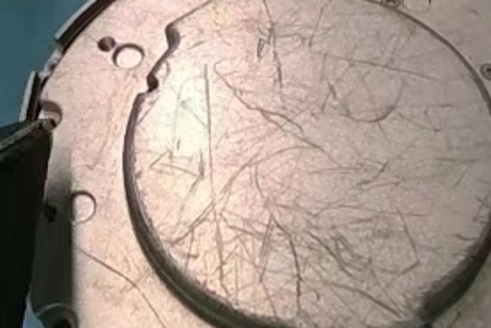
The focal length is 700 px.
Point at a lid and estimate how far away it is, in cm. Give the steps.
Pixel: (316, 204)
Endpoints: (144, 92), (484, 252)
Size in the image = √((484 - 144)² + (252 - 92)²) = 376 px
True size ≈ 5.3 cm
Depth = focal length · true size / size in the image = 700 · 5.3 / 376 = 9.9 cm
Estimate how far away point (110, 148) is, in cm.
10.5
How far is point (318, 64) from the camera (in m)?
0.11
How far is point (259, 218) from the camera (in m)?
0.09
